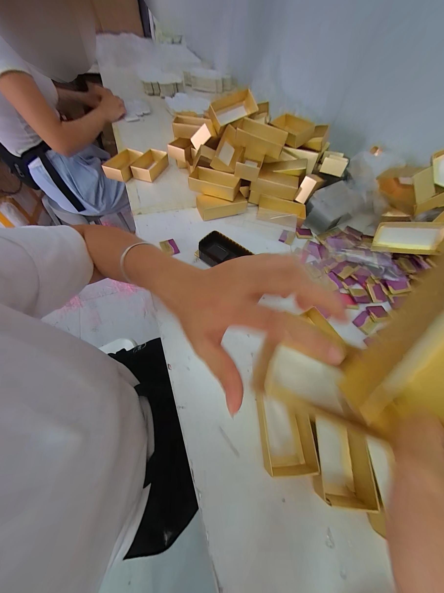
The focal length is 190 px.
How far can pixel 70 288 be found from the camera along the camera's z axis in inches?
9.23

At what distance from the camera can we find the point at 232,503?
217 millimetres

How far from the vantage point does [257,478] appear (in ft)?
0.75

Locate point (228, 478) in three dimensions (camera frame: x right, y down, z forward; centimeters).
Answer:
(0.8, 21.9, 22.9)

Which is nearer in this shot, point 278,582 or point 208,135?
point 278,582

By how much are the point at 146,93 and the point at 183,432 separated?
1401 mm

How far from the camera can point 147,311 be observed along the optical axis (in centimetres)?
110.1

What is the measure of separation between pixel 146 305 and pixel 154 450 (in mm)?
887

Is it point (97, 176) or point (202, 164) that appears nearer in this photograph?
point (202, 164)

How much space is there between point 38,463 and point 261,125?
26.68 inches

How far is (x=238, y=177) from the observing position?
0.45 m

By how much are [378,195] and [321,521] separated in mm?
611

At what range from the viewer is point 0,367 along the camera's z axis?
0.527ft

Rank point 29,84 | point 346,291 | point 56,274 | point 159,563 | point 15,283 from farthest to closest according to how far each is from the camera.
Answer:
1. point 159,563
2. point 29,84
3. point 346,291
4. point 56,274
5. point 15,283

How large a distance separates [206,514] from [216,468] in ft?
0.13

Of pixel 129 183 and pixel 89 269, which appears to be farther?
pixel 129 183

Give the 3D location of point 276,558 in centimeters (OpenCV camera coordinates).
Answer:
(5.8, 27.8, 20.1)

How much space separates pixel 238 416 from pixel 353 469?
0.16 meters

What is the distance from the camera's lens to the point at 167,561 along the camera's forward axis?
0.65 meters

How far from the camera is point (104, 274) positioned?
0.883 ft

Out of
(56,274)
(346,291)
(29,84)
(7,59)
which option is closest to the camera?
(56,274)

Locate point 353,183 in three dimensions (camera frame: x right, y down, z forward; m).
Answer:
(0.346, -0.296, 0.500)

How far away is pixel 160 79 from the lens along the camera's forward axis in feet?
3.30
